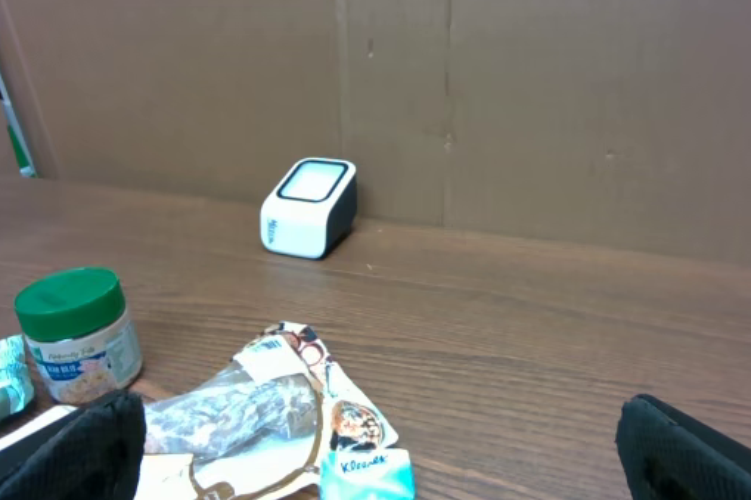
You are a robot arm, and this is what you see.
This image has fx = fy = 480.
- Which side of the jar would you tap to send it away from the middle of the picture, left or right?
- right
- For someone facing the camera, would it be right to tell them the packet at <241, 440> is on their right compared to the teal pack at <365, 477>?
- yes
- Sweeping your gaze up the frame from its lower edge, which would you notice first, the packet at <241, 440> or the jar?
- the packet
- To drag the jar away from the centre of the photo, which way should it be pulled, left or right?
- left
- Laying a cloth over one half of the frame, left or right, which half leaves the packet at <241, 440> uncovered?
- right
